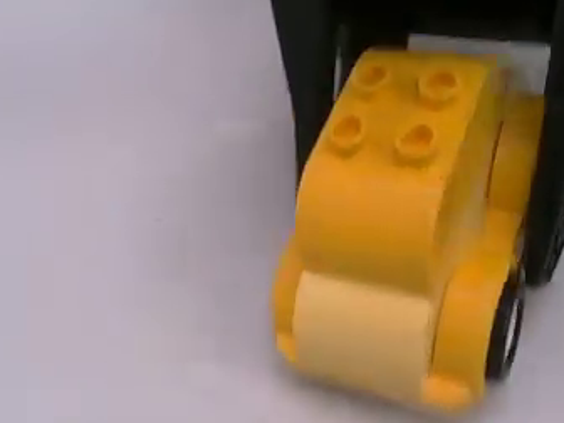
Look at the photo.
Input: Quick check: width of the yellow car? A rough figure will do.
Output: Just about 5 cm.
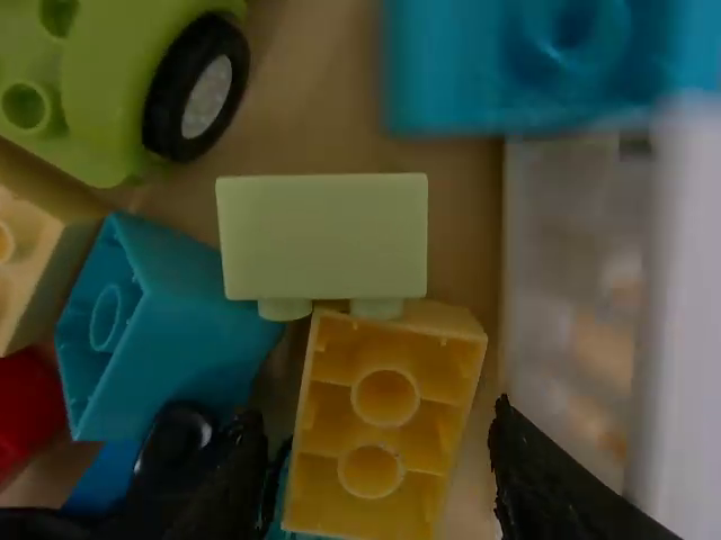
Input: Quick check: width of the pale yellow-green block at 322,237? A rough figure will do.
Output: Just about 2 cm.
